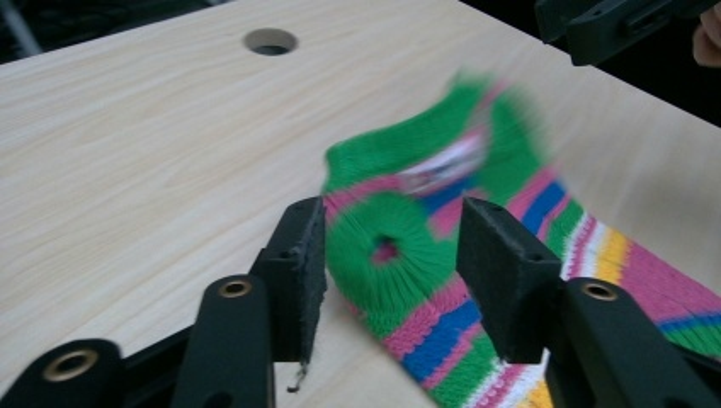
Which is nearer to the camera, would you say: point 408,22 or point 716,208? point 716,208
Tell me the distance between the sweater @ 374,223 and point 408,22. around 28.5 cm
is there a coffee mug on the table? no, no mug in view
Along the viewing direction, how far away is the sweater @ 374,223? around 20.6 cm
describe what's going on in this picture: a black gripper is held over a colourful striped knitted item lying on a light wood-look table, with part of another black device at the top right.
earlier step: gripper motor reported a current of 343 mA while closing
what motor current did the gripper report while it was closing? it reported 343 mA.
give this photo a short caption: gripper reaching for stripy knitwear
